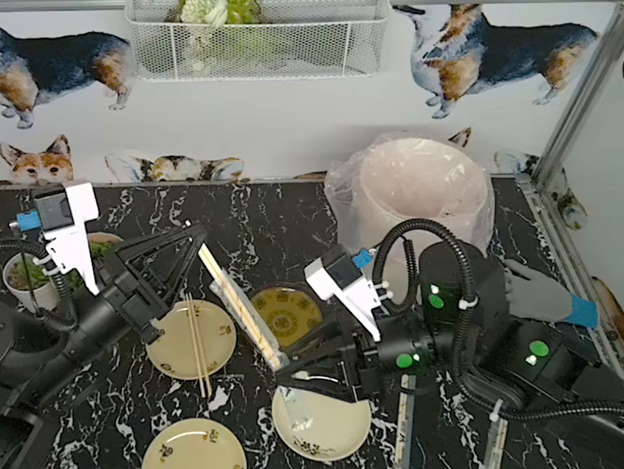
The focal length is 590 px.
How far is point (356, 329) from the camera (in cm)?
57.2
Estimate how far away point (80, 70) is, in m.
1.086
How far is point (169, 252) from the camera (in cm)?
113.6
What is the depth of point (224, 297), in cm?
55.4
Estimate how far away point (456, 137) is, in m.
1.223
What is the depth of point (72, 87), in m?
1.114
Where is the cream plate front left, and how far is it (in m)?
(192, 467), 0.857 m
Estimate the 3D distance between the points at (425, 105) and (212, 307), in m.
0.577
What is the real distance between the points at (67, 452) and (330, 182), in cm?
58.7
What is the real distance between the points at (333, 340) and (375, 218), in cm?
34.8
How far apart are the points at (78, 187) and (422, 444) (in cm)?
67.6
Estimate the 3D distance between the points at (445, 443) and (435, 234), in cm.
53.0
